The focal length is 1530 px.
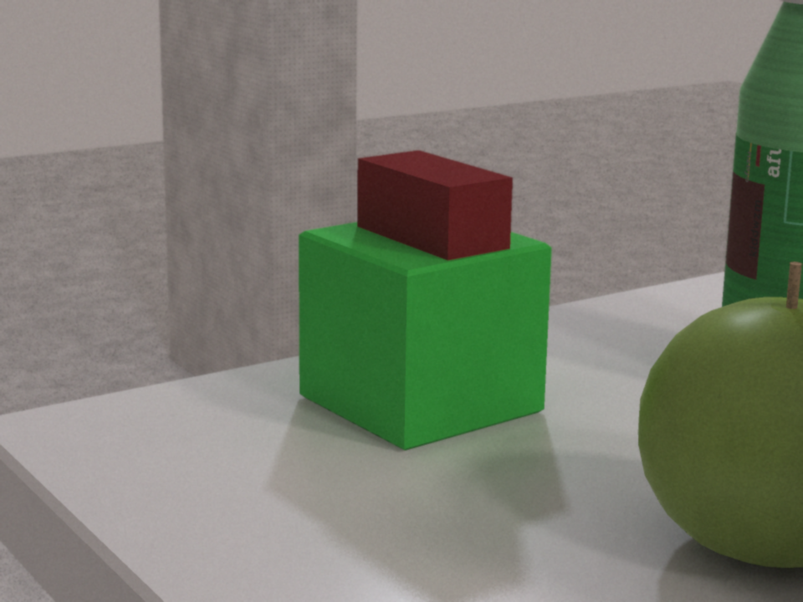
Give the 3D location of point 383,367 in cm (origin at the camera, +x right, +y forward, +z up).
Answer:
(-0.5, 41.0, -1.8)

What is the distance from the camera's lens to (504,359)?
423 mm

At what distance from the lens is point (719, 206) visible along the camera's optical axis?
175.18 inches

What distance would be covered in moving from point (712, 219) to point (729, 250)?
3.93 m

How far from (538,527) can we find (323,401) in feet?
0.30

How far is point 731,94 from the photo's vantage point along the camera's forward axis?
6.32 metres

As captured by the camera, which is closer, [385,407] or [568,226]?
[385,407]

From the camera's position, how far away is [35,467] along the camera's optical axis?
1.299ft

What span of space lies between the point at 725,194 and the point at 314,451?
14.157 ft

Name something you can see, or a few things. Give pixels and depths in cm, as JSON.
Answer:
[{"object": "block", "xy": [421, 334], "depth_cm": 40.2}]

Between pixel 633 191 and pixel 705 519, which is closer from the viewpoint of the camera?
pixel 705 519

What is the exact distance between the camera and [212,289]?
2.90 meters

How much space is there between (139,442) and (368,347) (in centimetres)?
6.7

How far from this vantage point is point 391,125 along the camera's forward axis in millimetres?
5547

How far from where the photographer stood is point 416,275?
39.6cm

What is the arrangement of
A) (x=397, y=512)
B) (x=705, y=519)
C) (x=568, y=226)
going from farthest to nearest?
(x=568, y=226), (x=397, y=512), (x=705, y=519)

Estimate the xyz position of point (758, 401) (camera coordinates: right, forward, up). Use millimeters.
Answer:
(75, 321, -21)

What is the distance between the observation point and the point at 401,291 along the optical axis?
1.303 feet
